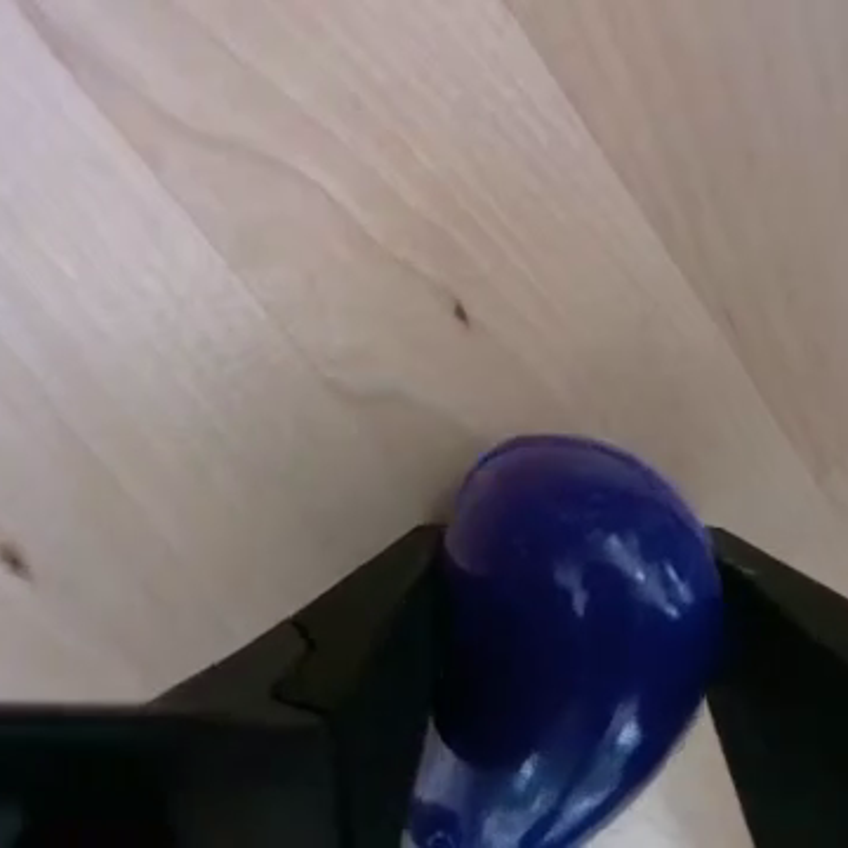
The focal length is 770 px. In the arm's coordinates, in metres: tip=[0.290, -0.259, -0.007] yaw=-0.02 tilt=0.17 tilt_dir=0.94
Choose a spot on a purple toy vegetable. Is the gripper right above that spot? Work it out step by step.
Purple toy vegetable: at (578, 623)
Spot straight below the gripper: (555, 565)
Error right in the picture ≈ -0.003 m
Error up in the picture ≈ 0.005 m (measured parallel to the ground, though from here the point appears below the landing spot)
Picture right, in the arm's axes = (cos(yaw), sin(yaw)) = (cos(-0.02), sin(-0.02)) = (1.000, -0.020)
Picture up, in the arm's axes = (-sin(yaw), cos(yaw)) = (0.020, 1.000)
Move = error right × picture right + error up × picture up = -0.003 × (1.000, -0.020) + 0.005 × (0.020, 1.000) = (-0.003, 0.005) m
Target = tip + move = (0.290, -0.259) + (-0.003, 0.005) = (0.287, -0.254) m
Distance to move = √((-0.003)² + 0.005²) = 0.006 m
Lined up (within 0.02 m)? 0.006 < 0.02, so yes
